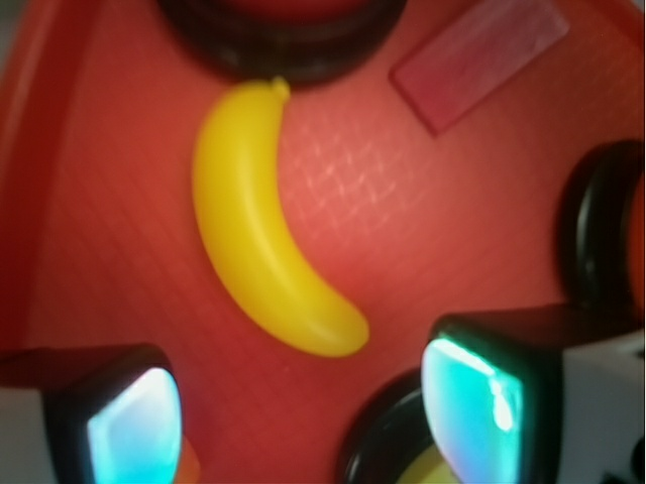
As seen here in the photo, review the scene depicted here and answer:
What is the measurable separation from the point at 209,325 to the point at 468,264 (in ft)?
0.312

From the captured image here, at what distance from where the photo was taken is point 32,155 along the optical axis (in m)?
0.092

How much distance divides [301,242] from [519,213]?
0.085 metres

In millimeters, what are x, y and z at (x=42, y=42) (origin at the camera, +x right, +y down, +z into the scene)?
(-76, -59, 86)

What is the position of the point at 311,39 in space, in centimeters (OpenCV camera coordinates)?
(0.1, -6.0, 9.5)

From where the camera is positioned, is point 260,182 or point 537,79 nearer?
point 260,182

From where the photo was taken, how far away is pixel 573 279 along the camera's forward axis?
0.409 ft

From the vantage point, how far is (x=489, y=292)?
124mm

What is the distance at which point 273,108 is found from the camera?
0.094 m

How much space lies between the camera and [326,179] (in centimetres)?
11.2

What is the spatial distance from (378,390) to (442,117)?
100mm

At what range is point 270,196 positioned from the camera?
89 mm

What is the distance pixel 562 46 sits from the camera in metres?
0.125

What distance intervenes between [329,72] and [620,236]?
0.116 metres

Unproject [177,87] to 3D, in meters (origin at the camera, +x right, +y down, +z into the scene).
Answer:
(-0.042, -0.052, 0.105)

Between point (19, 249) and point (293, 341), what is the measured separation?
88 mm

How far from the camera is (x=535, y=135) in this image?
124 mm

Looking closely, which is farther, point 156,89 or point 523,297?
point 523,297

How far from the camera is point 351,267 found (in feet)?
0.379

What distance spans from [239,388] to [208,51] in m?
0.109

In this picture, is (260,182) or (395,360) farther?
(395,360)
